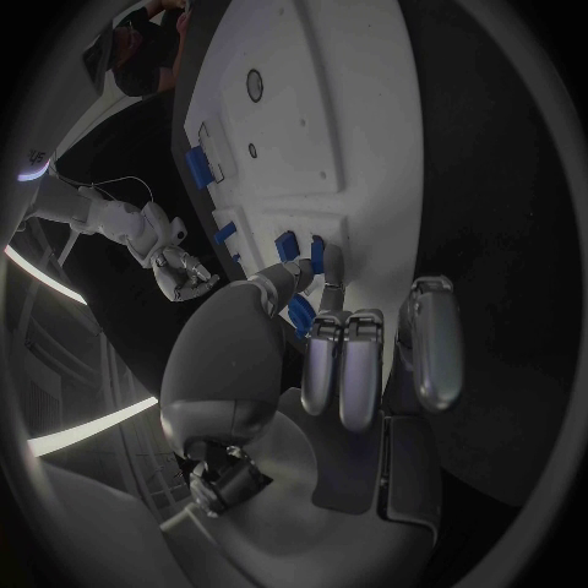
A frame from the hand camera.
How far away from the viewer does the spot at pixel (349, 278) sit? -> 14.7cm
please estimate depth for the spot at pixel (324, 147) -> 8.9cm
Not the pixel distance, the real one: how far is the spot at pixel (202, 276) from the spot at pixel (349, 278)? -> 30.5cm
The spot at pixel (373, 156) vs the spot at pixel (355, 222), which is nearer the lens? -> the spot at pixel (373, 156)
Camera-to-spot at pixel (202, 276) range? -> 32.4cm
Report the depth value at the spot at pixel (221, 126). -> 15.8cm
Along the viewing direction, how far away is the spot at pixel (281, 190)? -> 14.2cm
